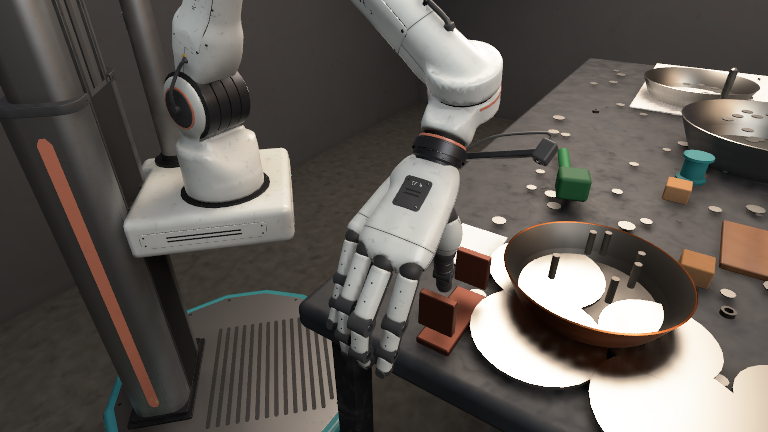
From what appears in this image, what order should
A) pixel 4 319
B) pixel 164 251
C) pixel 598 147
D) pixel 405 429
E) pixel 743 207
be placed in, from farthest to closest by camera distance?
pixel 4 319 > pixel 405 429 > pixel 598 147 > pixel 743 207 > pixel 164 251

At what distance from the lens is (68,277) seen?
6.057 ft

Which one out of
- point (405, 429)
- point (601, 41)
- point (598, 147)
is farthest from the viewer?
point (601, 41)

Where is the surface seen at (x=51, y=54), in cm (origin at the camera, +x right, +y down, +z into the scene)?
(-48.1, -23.4, 66.5)

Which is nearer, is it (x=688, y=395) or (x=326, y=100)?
(x=688, y=395)

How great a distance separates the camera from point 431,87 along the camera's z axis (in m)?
0.524

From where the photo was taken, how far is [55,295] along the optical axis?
5.983 feet

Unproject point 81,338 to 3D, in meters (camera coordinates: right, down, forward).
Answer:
(-1.073, 0.434, 1.629)

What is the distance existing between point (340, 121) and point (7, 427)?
7.419 feet

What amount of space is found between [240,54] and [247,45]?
5.401ft

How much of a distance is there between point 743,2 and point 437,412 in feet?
8.869

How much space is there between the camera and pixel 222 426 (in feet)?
3.448

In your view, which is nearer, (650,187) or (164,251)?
(164,251)

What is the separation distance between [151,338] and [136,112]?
1277mm

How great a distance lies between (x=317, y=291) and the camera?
72.3 centimetres

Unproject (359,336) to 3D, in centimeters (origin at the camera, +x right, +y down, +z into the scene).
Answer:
(-2.6, 12.7, 48.6)

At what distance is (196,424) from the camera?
3.463 ft

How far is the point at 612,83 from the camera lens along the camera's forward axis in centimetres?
168.9

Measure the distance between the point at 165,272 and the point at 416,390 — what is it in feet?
2.730

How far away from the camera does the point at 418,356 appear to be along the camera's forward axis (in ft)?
2.005

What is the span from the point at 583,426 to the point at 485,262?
23.0 centimetres

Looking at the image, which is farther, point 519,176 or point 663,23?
point 663,23

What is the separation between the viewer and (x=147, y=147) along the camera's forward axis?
77.48 inches
